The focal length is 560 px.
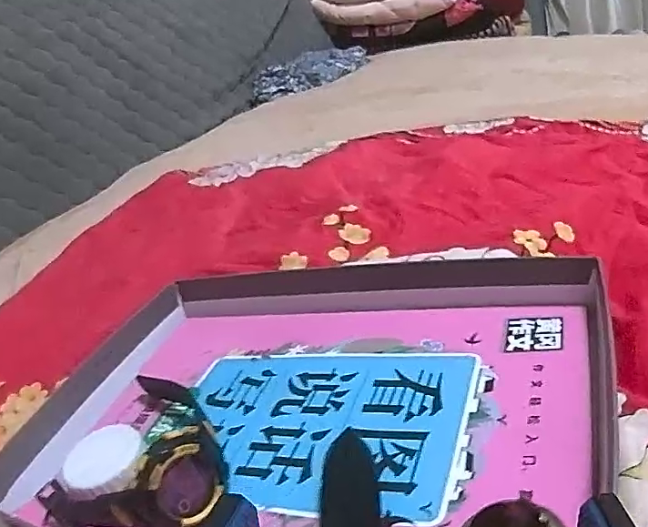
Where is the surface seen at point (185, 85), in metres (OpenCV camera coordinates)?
(-0.332, -0.421, 1.247)

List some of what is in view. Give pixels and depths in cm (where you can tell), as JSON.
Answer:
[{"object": "shallow grey box", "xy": [601, 370]}, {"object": "black-and-gold lighter", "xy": [351, 512], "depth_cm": 18.6}, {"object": "black-and-yellow watch", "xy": [175, 481], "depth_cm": 21.6}, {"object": "white round lid", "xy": [101, 459], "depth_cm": 26.2}]

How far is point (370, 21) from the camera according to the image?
5.929ft

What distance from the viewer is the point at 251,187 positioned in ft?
2.149

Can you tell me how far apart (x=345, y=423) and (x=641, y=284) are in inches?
7.88

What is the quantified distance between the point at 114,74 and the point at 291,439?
103.2 cm

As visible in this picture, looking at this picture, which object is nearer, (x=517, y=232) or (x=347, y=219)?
(x=517, y=232)

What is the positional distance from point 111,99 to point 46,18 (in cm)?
22.8

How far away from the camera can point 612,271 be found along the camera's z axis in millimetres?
330

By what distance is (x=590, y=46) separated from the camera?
1.254 m

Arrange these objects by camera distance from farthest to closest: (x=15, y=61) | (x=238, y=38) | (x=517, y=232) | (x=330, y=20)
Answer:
(x=330, y=20) > (x=238, y=38) > (x=15, y=61) > (x=517, y=232)

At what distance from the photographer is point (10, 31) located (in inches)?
33.71

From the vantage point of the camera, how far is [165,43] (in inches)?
47.46

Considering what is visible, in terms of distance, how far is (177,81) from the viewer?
123.1cm

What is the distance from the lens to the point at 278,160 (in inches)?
28.41

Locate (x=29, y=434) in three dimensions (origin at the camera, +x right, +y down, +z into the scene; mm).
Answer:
(-179, 92, 291)

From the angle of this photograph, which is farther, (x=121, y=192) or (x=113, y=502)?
(x=121, y=192)
